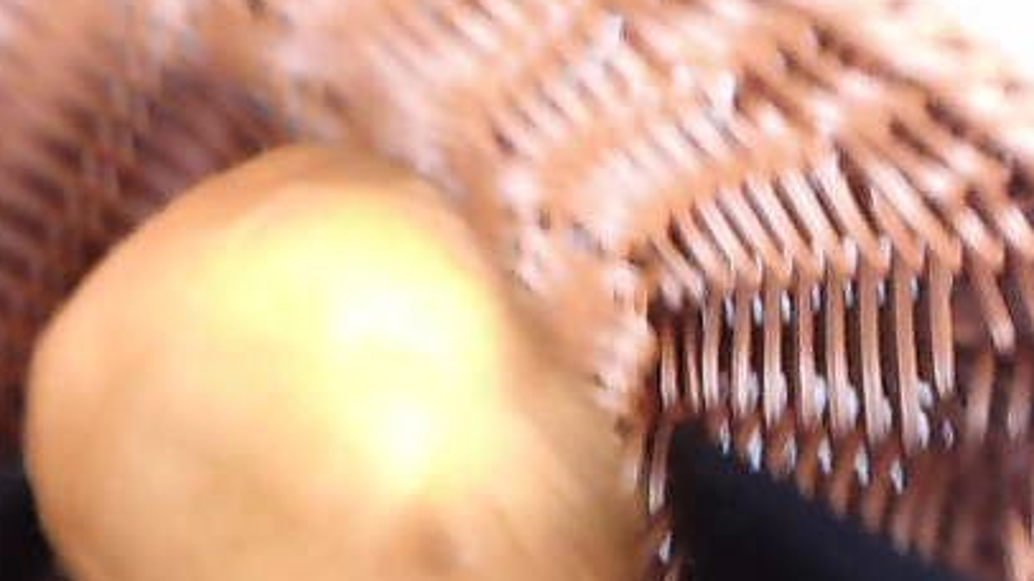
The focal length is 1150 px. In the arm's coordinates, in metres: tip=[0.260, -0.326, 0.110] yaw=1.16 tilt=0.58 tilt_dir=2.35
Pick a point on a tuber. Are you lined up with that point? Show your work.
Tuber: at (350, 487)
Spot straight below the gripper: (367, 465)
Offset right in the image ~ -0.010 m
Offset up in the image ~ -0.001 m
Image right, in the arm's axes = (cos(yaw), sin(yaw)) = (cos(1.16), sin(1.16)) = (0.399, 0.917)
Image up, in the arm's axes = (-sin(yaw), cos(yaw)) = (-0.917, 0.399)
Move = offset right * image right + offset up * image up = -0.010 * (0.399, 0.917) + (-0.001) * (-0.917, 0.399) = (-0.003, -0.010) m
Goal = tip + move = (0.260, -0.326) + (-0.003, -0.010) = (0.257, -0.336) m
Distance to move = sqrt((-0.003)**2 + (-0.010)**2) = 0.010 m
Lined up (within 0.02 m)? 0.010 < 0.02, so yes
